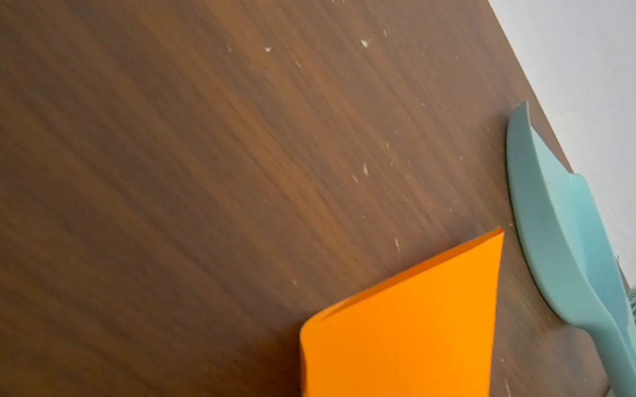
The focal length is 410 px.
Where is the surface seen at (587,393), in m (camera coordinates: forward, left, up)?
(0.271, -0.180, -0.123)

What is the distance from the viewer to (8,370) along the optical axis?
0.06 m

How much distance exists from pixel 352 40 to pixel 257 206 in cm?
8.9

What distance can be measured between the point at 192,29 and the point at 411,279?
103mm

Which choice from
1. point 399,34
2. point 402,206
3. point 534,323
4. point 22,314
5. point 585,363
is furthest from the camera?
point 585,363

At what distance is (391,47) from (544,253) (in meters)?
0.13

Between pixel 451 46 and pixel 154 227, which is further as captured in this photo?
pixel 451 46

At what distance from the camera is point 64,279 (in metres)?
0.07

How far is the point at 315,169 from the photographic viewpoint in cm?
13.1

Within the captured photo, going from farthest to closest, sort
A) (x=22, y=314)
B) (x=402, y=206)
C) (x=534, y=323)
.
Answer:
1. (x=534, y=323)
2. (x=402, y=206)
3. (x=22, y=314)

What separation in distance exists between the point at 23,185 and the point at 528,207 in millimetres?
237

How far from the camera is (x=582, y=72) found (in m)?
0.36

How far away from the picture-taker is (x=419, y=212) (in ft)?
0.56

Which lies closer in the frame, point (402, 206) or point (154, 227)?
point (154, 227)

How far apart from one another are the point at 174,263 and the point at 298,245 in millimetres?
39

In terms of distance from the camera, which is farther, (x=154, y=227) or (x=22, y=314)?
(x=154, y=227)

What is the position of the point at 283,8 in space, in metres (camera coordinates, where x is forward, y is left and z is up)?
(0.141, 0.012, 0.059)

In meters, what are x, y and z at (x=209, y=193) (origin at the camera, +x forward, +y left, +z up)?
(0.100, 0.027, 0.001)

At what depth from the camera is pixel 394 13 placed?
0.665 ft

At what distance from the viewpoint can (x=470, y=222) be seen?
203 mm

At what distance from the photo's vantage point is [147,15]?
101mm

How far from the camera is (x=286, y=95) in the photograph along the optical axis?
0.427ft
